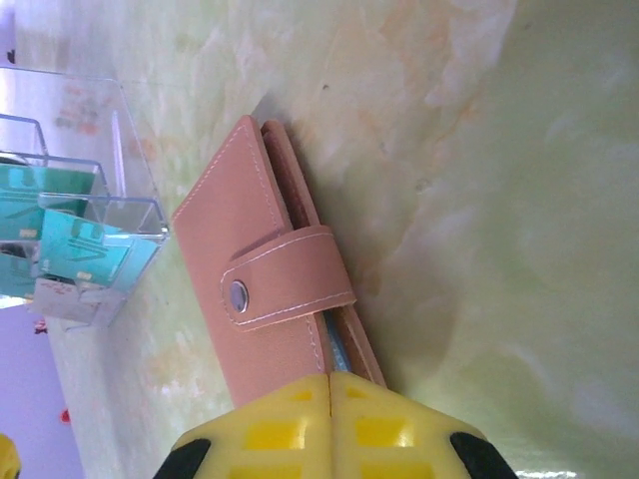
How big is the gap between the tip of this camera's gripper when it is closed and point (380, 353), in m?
0.023

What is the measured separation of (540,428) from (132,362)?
0.988ft

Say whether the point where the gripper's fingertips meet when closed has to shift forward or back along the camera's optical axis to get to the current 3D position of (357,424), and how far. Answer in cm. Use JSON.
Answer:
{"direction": "back", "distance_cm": 2.4}

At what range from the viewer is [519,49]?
7.2 centimetres

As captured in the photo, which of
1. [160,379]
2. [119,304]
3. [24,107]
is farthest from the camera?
[119,304]

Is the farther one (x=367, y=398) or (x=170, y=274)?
(x=170, y=274)

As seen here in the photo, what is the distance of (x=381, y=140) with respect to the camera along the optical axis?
9.8 cm

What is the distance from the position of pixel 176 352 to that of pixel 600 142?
0.227 m

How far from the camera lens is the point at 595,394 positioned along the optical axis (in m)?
0.072

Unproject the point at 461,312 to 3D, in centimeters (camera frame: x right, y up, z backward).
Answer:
(3.2, -1.7, -9.0)

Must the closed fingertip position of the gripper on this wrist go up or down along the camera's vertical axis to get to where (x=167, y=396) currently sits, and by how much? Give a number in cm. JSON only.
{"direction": "down", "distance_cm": 6.7}

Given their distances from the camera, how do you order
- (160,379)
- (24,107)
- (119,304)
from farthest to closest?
1. (119,304)
2. (160,379)
3. (24,107)

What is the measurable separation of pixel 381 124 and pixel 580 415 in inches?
2.99

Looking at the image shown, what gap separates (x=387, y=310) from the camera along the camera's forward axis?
0.106m

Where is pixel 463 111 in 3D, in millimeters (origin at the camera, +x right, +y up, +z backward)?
(30, 27, -82)

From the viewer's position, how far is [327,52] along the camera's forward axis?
4.21 inches

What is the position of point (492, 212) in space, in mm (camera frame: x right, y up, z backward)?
(36, 6, -81)

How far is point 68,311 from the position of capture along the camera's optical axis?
31.3 cm

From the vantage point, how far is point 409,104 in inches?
3.59

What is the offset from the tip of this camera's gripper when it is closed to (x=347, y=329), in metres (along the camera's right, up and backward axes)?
(0.005, 0.012, -0.012)

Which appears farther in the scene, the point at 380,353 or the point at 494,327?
the point at 380,353

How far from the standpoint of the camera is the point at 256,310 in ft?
0.369

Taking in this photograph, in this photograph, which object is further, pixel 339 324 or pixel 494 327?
pixel 339 324

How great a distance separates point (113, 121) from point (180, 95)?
0.080 m

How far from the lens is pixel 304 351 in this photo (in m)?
0.106

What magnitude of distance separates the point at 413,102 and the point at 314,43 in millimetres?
39
